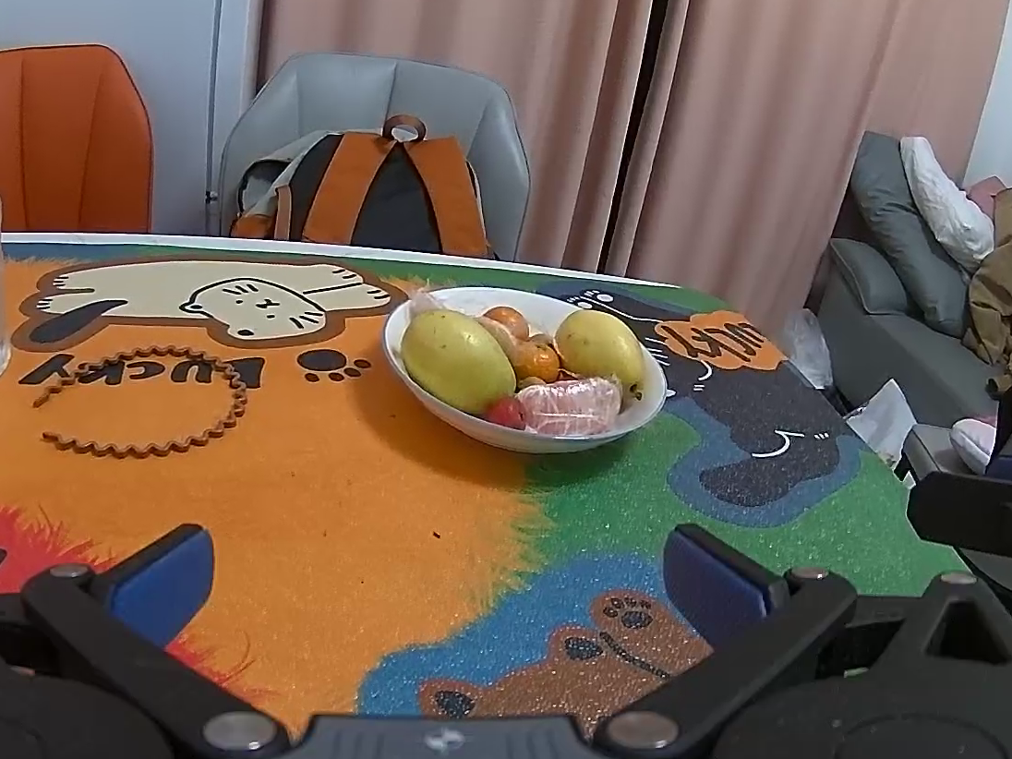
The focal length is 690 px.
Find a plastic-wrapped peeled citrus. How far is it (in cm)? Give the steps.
Pixel: (570, 403)
Edges: (567, 381), (572, 438)
Size in the image = sqrt((572 - 567)^2 + (438 - 381)^2) = 57 px
Real size: about 3.8 cm
Distance from the camera = focal length * real size / size in the image = 690 * 3.8 / 57 = 46.0 cm
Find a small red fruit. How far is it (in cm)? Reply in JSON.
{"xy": [507, 412], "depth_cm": 42.9}
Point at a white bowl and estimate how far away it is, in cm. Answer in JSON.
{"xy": [463, 420], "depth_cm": 41.4}
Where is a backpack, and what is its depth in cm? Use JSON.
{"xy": [385, 204], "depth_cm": 93.9}
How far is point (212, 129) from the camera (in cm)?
117.6
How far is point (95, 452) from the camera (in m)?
0.379
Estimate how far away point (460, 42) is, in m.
1.588
